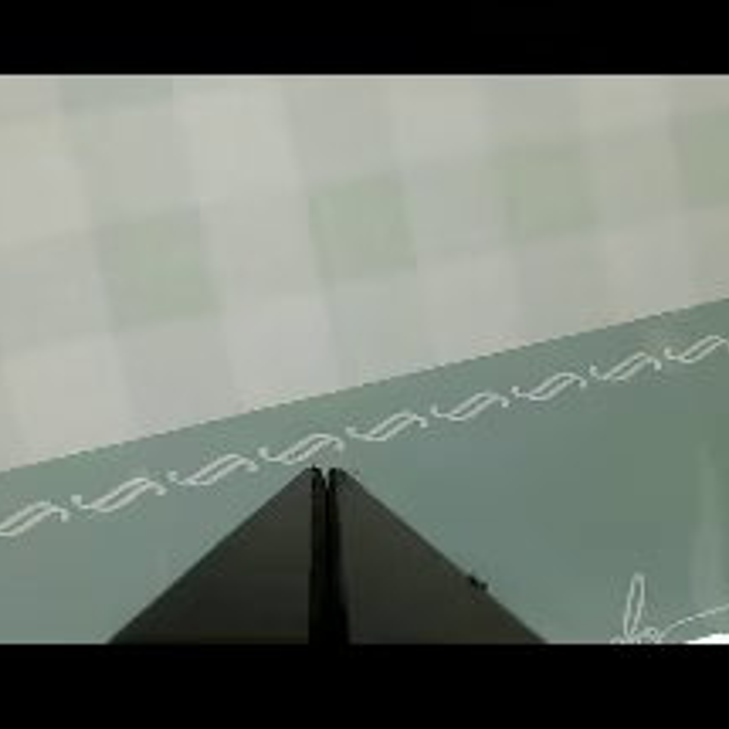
1. Find the distance between the spot at (x=49, y=208) and the spot at (x=618, y=347). [cm]
roughly 22.8 centimetres
2. What is the distance between the camera and the spot at (x=618, y=347) (cm)?
roughly 34.1 centimetres
3. How far off is the spot at (x=242, y=283) from whoever took this picture (cm)?
roughly 30.1 centimetres
4. What's the z-distance of the spot at (x=449, y=228) from the camera (cm)?
roughly 32.0 centimetres
5. depth from camera for the spot at (x=249, y=191)
[cm]
roughly 30.0 centimetres
6. Quick one: depth of the spot at (x=323, y=378) (cm)?
roughly 31.1 centimetres
7. Please report the distance between the lens and the spot at (x=449, y=330). [cm]
roughly 32.2 centimetres
8. how far is the spot at (x=449, y=228) from the spot at (x=449, y=330) in real life
[cm]
roughly 4.0 centimetres
